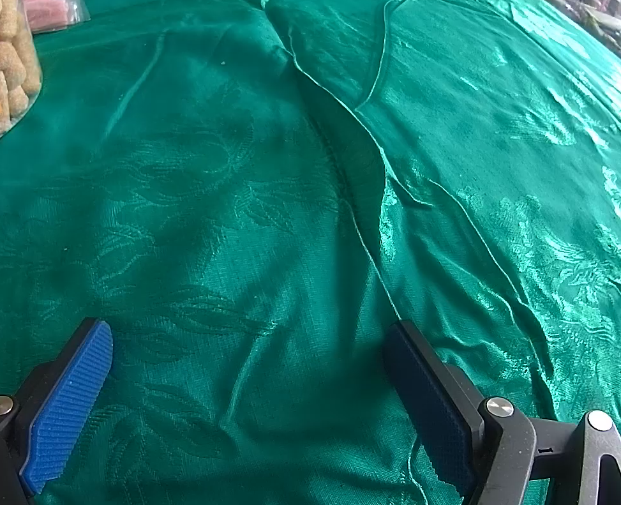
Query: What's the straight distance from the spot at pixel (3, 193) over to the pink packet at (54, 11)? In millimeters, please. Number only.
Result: 179
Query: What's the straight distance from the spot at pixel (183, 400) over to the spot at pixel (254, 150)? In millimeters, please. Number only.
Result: 105
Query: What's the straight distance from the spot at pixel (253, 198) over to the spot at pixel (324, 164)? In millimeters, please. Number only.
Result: 35
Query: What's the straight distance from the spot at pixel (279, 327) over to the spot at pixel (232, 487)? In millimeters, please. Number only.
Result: 51
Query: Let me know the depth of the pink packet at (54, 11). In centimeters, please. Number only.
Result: 20.7
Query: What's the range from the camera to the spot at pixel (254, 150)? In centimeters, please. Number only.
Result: 16.3
